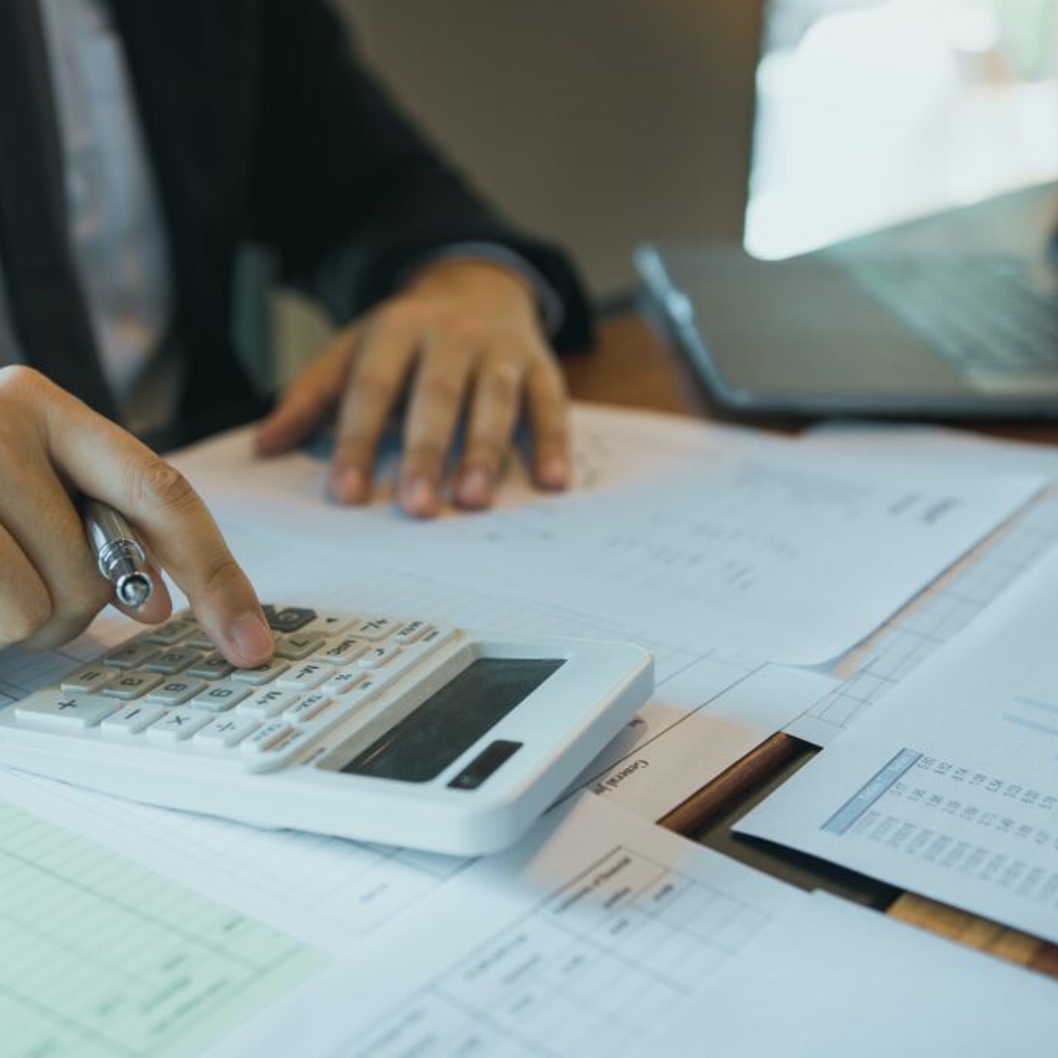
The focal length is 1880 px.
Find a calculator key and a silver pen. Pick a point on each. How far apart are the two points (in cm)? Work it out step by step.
Calculator key: at (62, 709), depth ≈ 48.2 cm
Silver pen: at (117, 551), depth ≈ 50.3 cm
Gap in the image plane ≈ 4.1 cm
Depth gap = 50.3 − 48.2 = 2.1 cm
Total distance = √(gap in the image plane² + depth gap²) = √(4.1² + 2.1²) = 4.6 cm
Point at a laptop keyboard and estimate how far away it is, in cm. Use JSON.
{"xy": [1001, 318], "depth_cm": 85.3}
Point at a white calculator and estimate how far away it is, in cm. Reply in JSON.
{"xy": [337, 725], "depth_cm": 46.5}
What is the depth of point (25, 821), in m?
0.46
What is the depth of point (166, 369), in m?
0.96
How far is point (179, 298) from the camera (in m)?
0.93
